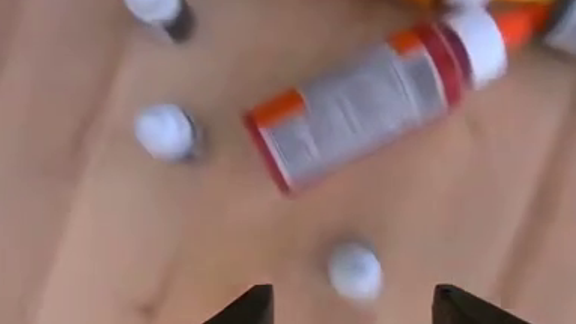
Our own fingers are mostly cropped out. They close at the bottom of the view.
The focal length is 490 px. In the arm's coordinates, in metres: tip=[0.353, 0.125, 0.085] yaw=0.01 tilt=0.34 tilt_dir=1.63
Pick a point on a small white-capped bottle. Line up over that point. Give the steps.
Small white-capped bottle: at (354, 272)
Going straight down, the gripper lands at: (350, 271)
Gap right in the picture ≈ 0.001 m
Gap up in the picture ≈ 0.000 m
Picture right, in the arm's axes = (cos(yaw), sin(yaw)) = (cos(0.01), sin(0.01)) = (1.000, 0.010)
Picture up, in the arm's axes = (-sin(yaw), cos(yaw)) = (-0.010, 1.000)
Move = gap right × picture right + gap up × picture up = 0.001 × (1.000, 0.010) + 0.000 × (-0.010, 1.000) = (0.001, 0.000) m
Goal = tip + move = (0.353, 0.125) + (0.001, 0.000) = (0.354, 0.125) m
Distance to move = √(0.001² + 0.000²) = 0.001 m
Lined up to begin with (within 0.02 m)? 0.001 < 0.02, so yes
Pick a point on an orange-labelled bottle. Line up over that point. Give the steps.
Orange-labelled bottle: at (358, 98)
Going straight down, the gripper lands at: (350, 271)
Gap right in the picture ≈ 0.001 m
Gap up in the picture ≈ 0.062 m
Picture right, in the arm's axes = (cos(yaw), sin(yaw)) = (cos(0.01), sin(0.01)) = (1.000, 0.010)
Picture up, in the arm's axes = (-sin(yaw), cos(yaw)) = (-0.010, 1.000)
Move = gap right × picture right + gap up × picture up = 0.001 × (1.000, 0.010) + 0.062 × (-0.010, 1.000) = (0.000, 0.062) m
Goal = tip + move = (0.353, 0.125) + (0.000, 0.062) = (0.353, 0.187) m
Distance to move = √(0.000² + 0.062²) = 0.062 m
Lined up to begin with (within 0.02 m)? 0.062 ≥ 0.02, so no
